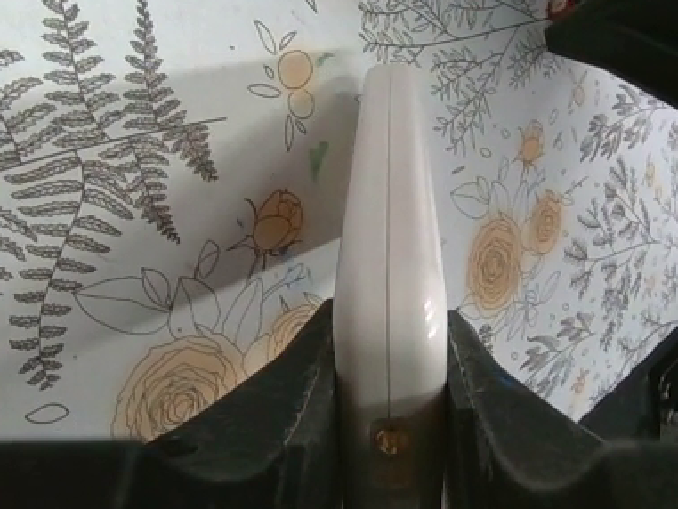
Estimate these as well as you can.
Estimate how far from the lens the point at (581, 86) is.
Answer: 12.5 inches
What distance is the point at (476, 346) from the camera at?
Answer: 4.4 inches
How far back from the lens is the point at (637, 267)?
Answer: 15.4 inches
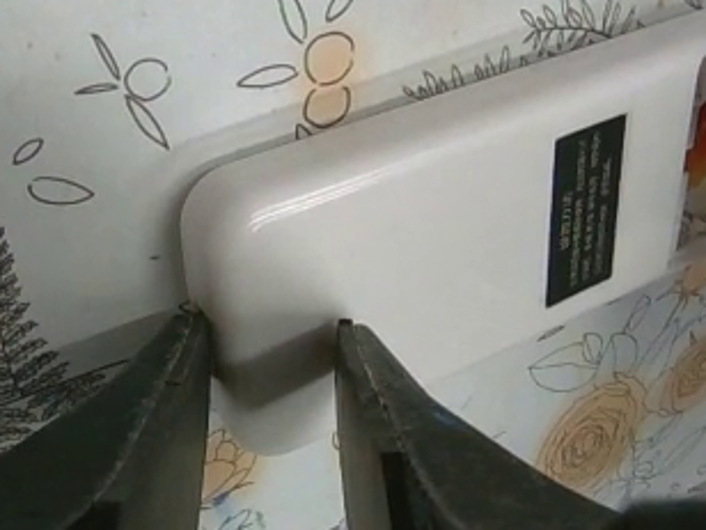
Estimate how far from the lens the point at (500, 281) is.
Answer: 6.6 inches
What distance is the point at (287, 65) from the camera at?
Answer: 5.6 inches
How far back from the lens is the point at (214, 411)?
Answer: 6.4 inches
